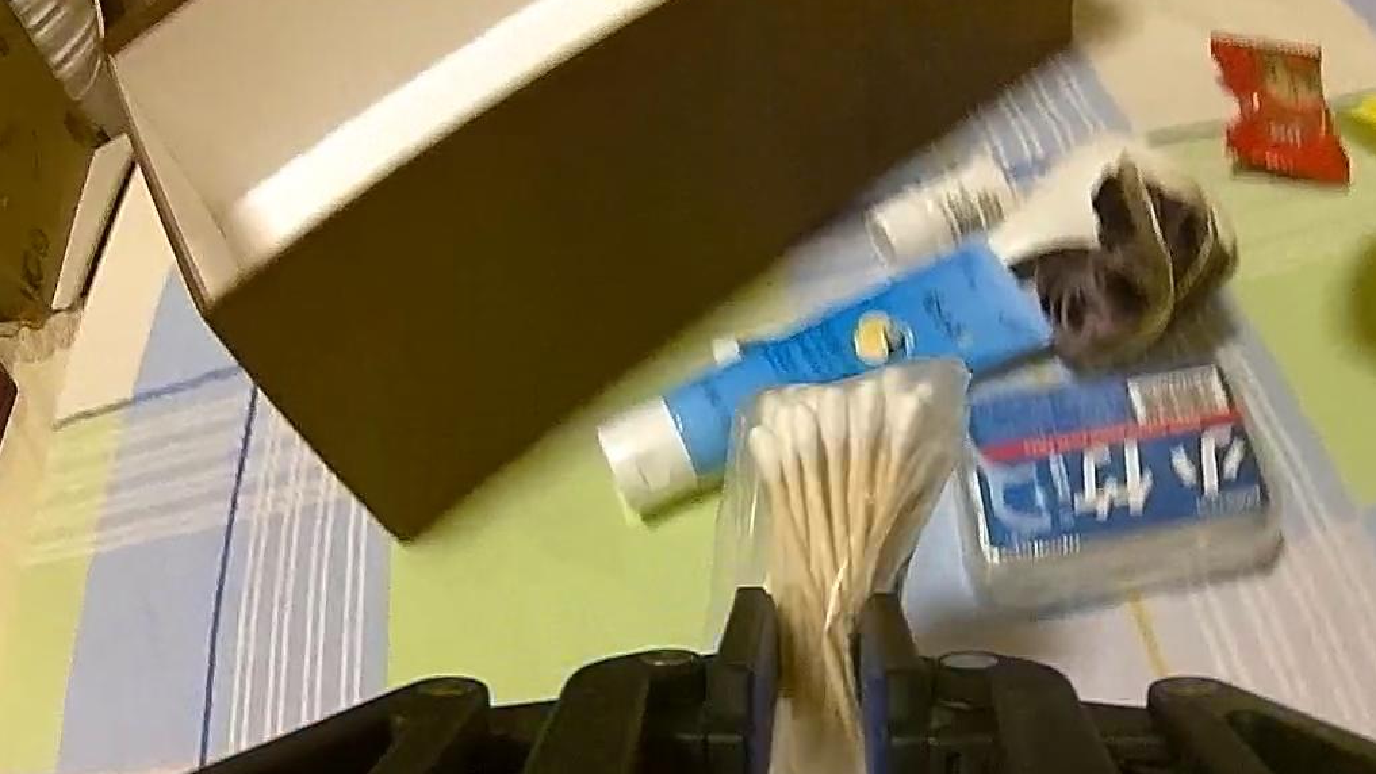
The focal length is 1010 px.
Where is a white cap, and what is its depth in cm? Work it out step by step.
Position in the image: (643, 444)
Edge pixels: (625, 412), (670, 503)
Apparent size = sqrt((670 - 625)**2 + (503 - 412)**2) = 102 px
Actual size ~ 3.1 cm
Depth = focal length * actual size / apparent size = 1010 * 3.1 / 102 = 30.7 cm
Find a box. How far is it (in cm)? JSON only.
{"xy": [471, 127], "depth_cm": 23.8}
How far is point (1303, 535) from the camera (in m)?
0.270
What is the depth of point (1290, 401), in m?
0.297
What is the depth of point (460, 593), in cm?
30.0
